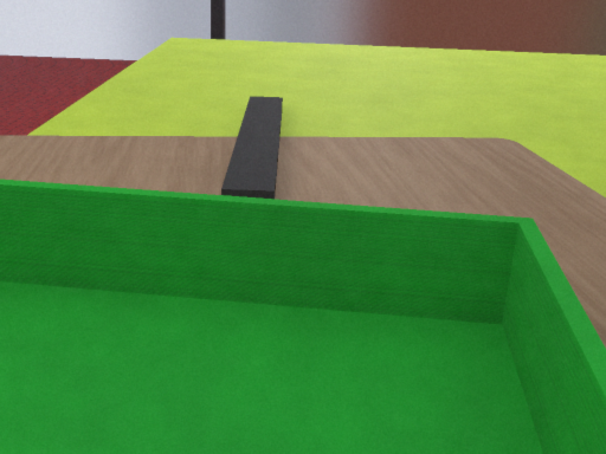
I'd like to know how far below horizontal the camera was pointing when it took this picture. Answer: 22°
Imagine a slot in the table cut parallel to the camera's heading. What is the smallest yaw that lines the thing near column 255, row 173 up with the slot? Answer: 1°
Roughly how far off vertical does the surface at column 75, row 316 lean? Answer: 90°
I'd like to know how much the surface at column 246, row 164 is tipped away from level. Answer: 0°
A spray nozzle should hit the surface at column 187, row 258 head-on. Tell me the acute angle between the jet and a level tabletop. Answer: 0°
